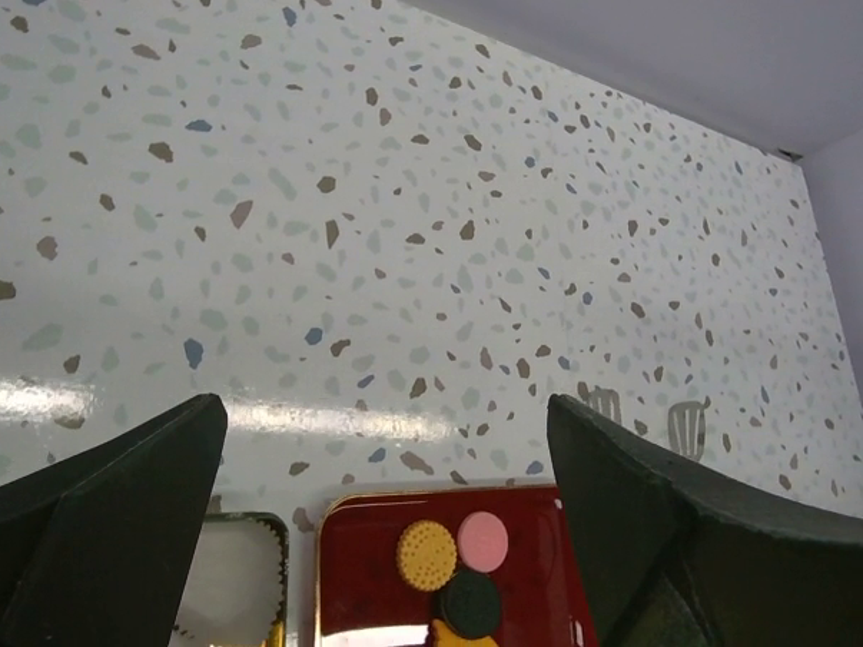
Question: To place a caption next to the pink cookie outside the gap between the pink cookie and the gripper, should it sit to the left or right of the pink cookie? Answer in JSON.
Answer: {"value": "right"}

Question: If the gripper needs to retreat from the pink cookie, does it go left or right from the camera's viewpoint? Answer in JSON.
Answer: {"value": "left"}

